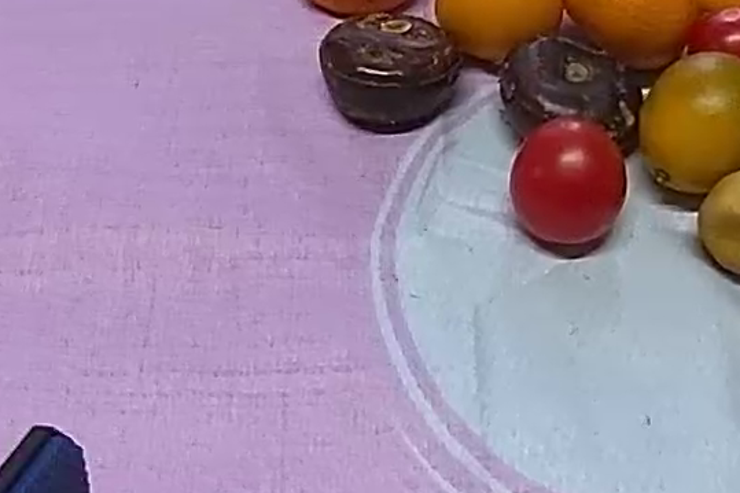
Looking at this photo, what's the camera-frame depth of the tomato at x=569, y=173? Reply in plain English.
20.5 cm or so.
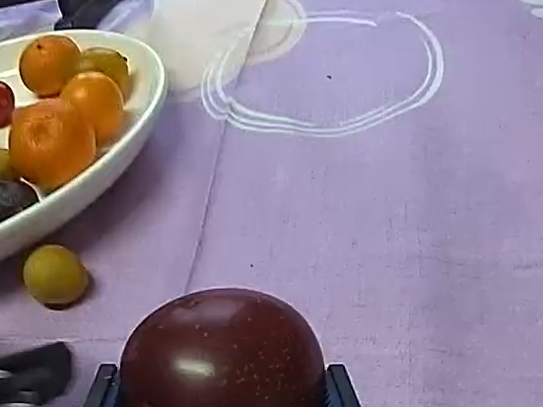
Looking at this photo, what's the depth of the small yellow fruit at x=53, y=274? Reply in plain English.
24.7 cm or so.
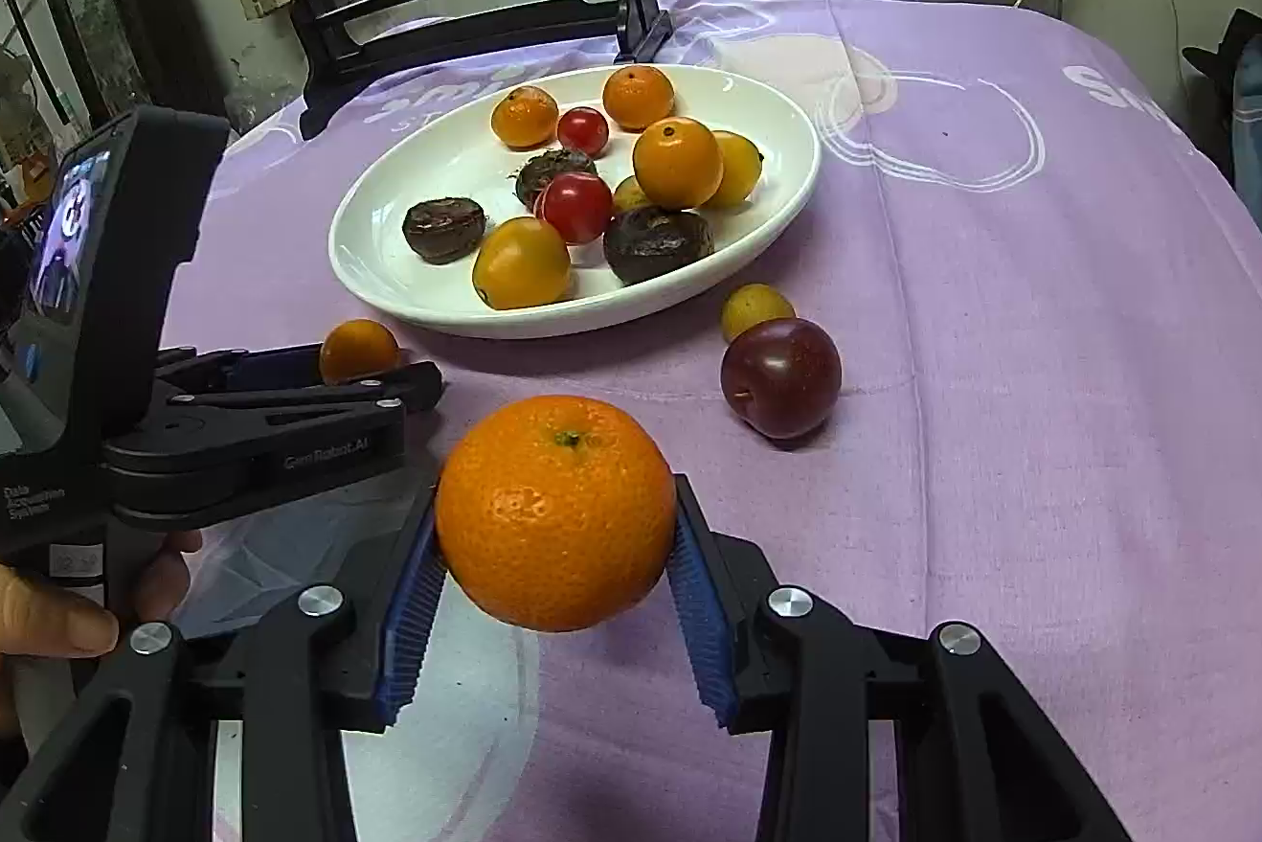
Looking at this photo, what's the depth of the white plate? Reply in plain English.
37.1 cm or so.
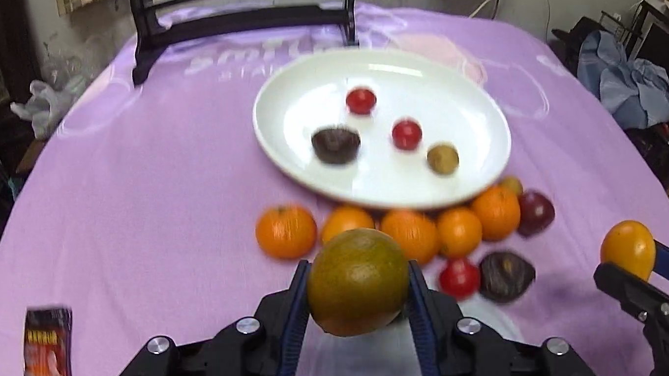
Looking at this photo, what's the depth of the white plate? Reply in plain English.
32.0 cm or so.
